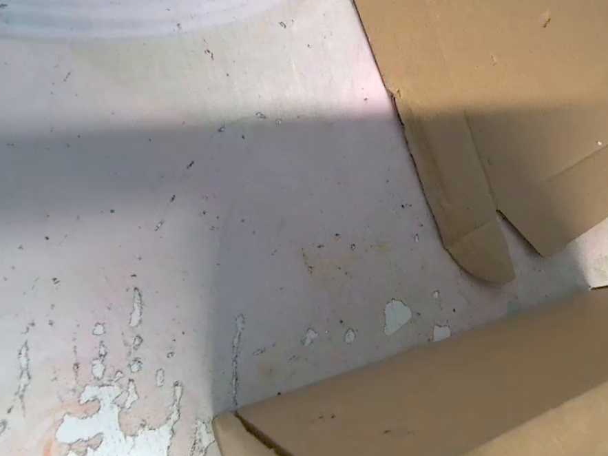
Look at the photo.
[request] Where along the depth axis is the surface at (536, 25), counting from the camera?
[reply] 329 mm
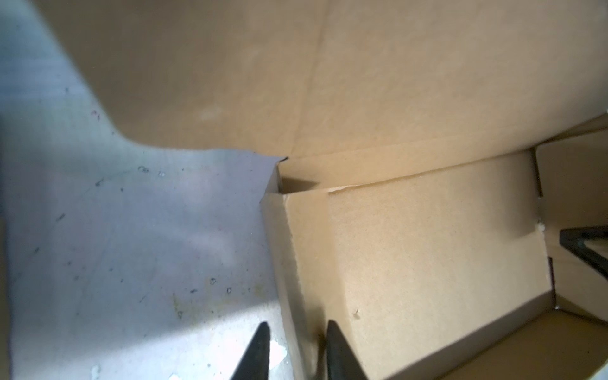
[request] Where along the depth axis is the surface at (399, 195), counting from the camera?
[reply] 154 mm
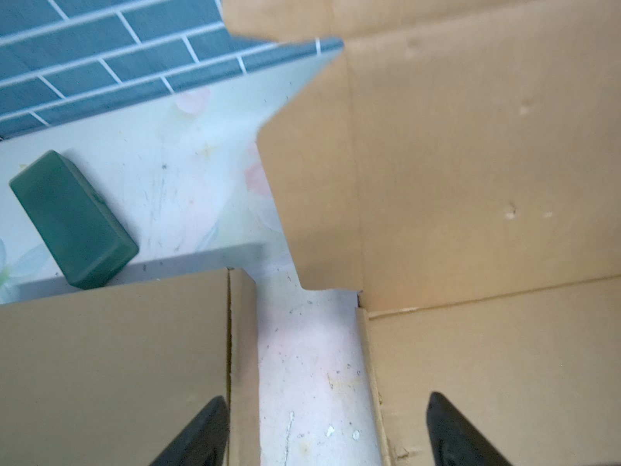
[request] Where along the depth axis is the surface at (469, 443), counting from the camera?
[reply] 62 mm
